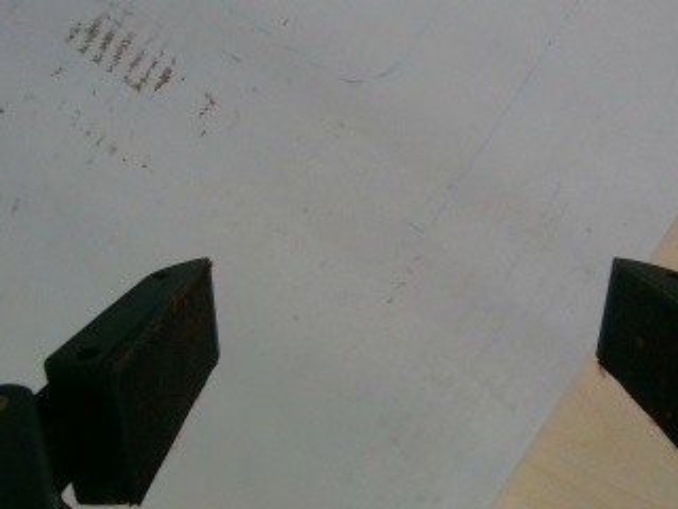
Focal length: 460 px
(1) camera to point [30, 90] longer than camera to point [87, 448]?
Solution: yes
(2) Please identify which of point [109, 488] and point [51, 30] is nearest the camera.
Solution: point [109, 488]
(3) In this picture, how far from the camera is point [439, 204]?
Solution: 273 millimetres
